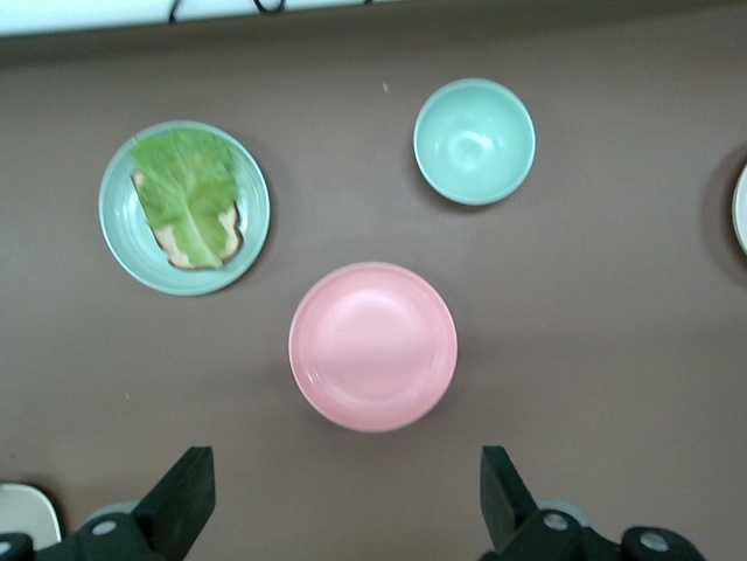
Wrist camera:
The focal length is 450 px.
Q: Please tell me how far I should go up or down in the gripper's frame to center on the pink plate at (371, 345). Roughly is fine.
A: It's 5 cm down.
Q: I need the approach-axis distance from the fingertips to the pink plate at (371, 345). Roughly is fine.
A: Estimated 39 cm.
